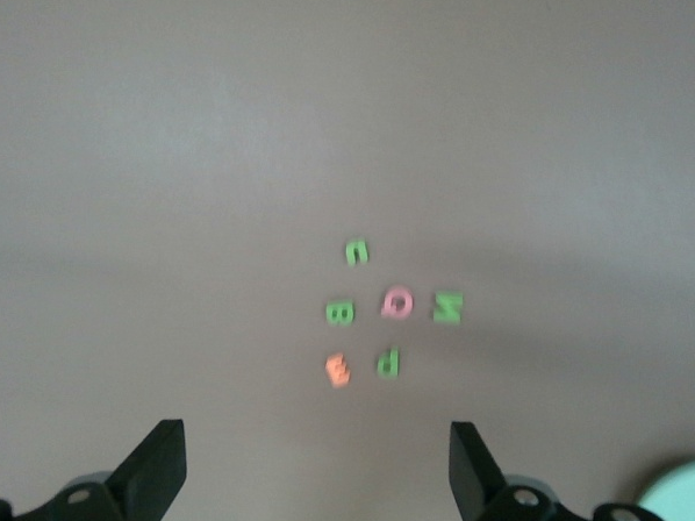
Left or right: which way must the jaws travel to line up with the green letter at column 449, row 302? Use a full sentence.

With the gripper as reference, the green letter at column 449, row 302 sits to the right.

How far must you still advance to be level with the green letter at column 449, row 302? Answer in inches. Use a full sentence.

Looking down the gripper's axis, the fingertips are behind the green letter at column 449, row 302 by 14.5 inches.

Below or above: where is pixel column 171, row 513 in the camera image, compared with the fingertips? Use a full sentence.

In the camera image, pixel column 171, row 513 is below the fingertips.

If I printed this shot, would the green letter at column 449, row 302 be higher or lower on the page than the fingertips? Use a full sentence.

The green letter at column 449, row 302 is higher in the shot.

